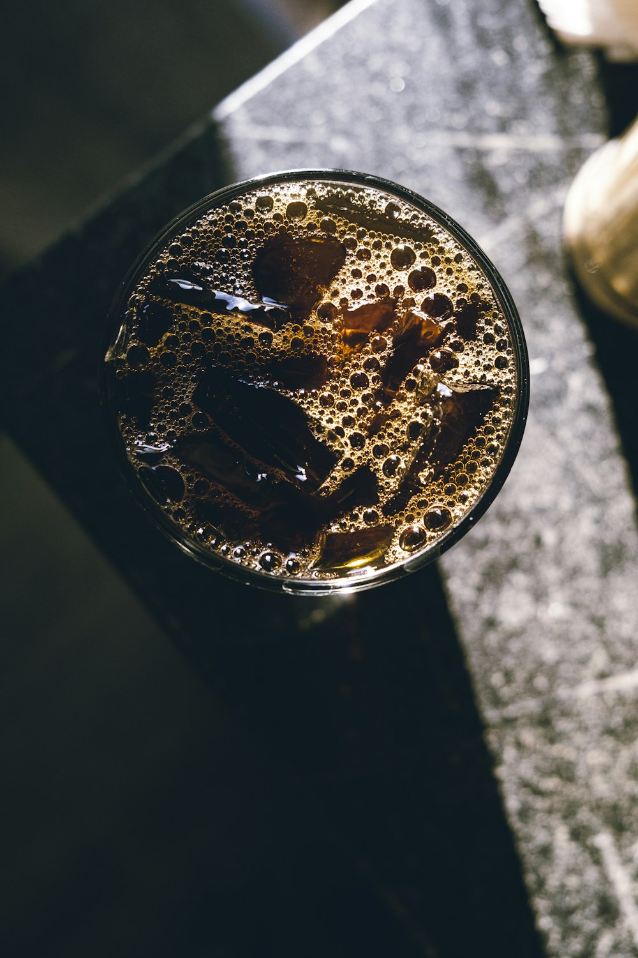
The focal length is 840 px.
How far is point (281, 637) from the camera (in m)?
0.21
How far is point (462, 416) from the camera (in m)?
0.17
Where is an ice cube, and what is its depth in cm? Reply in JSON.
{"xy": [265, 426], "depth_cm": 16.2}
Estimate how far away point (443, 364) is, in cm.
16.5
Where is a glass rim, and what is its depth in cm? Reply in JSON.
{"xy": [358, 574], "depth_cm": 16.2}
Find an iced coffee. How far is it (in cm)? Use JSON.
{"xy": [317, 380], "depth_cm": 16.5}
